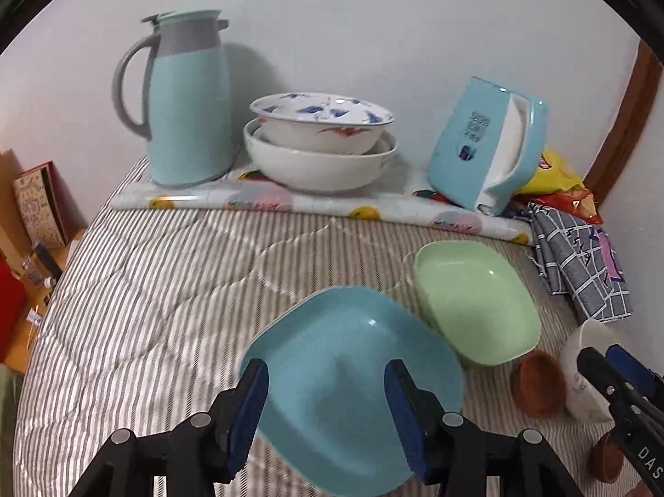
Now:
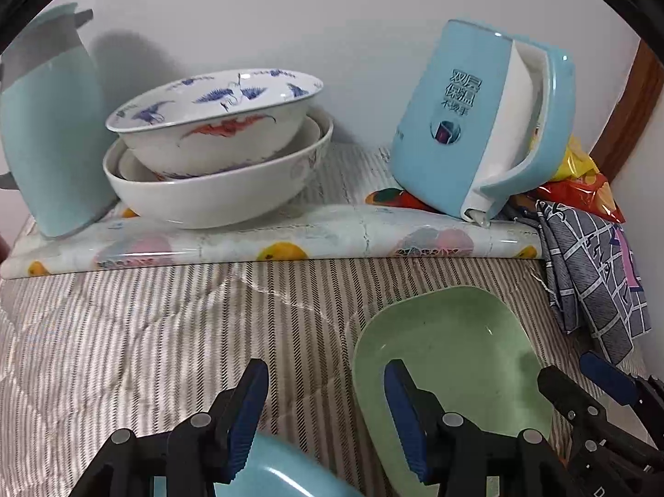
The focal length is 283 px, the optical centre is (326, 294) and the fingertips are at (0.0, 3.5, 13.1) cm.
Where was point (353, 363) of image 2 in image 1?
[410, 277]
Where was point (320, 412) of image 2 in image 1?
[392, 301]
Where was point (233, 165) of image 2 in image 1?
[343, 153]
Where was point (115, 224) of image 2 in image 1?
[234, 182]
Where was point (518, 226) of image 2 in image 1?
[515, 220]
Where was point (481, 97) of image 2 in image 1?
[489, 130]
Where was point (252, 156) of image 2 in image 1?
[354, 151]
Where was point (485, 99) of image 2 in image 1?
[491, 131]
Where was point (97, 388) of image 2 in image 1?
[226, 279]
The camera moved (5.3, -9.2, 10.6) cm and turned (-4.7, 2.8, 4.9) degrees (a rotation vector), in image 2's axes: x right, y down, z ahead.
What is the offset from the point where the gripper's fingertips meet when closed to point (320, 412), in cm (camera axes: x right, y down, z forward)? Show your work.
In image 1: (392, 301)
Lens distortion: small
Without the rotation = (392, 301) rotated by (4.7, -2.8, -4.9) degrees = (377, 273)
Parallax in y = 273 - 412 = -139 px
Pixels from centre = 273 - 294 = -21 px
Depth = (focal length * move down - pixels from centre * move ahead) / parallax = (283 * (-9.2) - (-21) * 10.6) / (-139) = (-2603.6 - (-222.6)) / (-139) = -2381 / (-139) = 17.1 cm
Right of the camera ~ -0.4 cm
Down from the camera ~ 7.6 cm
Offset = (right, down, depth) - fingertips = (-0.4, 7.6, 17.1) - (0.0, 3.5, 13.1) = (-0.4, 4.1, 4.0) cm
Would closing now pinch that exact spot? no
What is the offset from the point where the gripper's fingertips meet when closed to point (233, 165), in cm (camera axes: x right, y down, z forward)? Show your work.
In image 1: (343, 153)
Lens distortion: too large to triangulate
Depth ~ 16.0 cm
Right of the camera ~ -5.9 cm
Down from the camera ~ -8.2 cm
Offset = (right, down, depth) - fingertips = (-5.9, -8.2, 16.0) - (0.0, 3.5, 13.1) = (-5.9, -11.7, 2.9) cm
Would closing now pinch that exact spot? no
